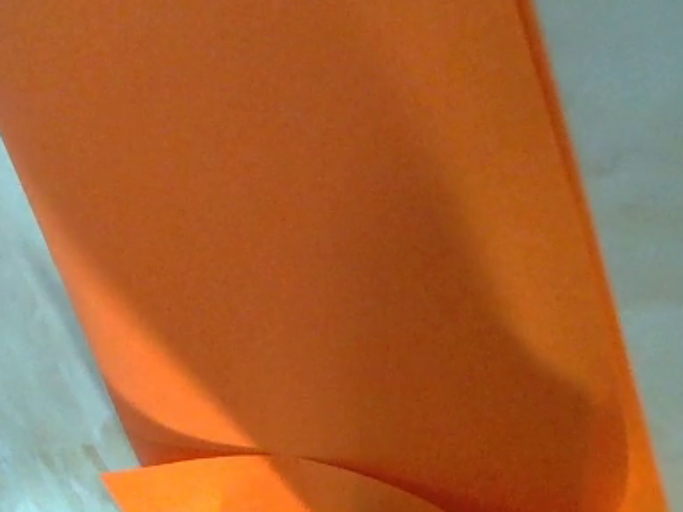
Between the surface at 546,375 and the surface at 93,57, the more distant from the lens is the surface at 93,57.
Measured from the camera, the surface at 493,421 is 3 inches away.
In camera coordinates, the surface at 469,493 has a depth of 3 inches.
The estimated depth of the surface at 644,216 from the camera is 2 inches.
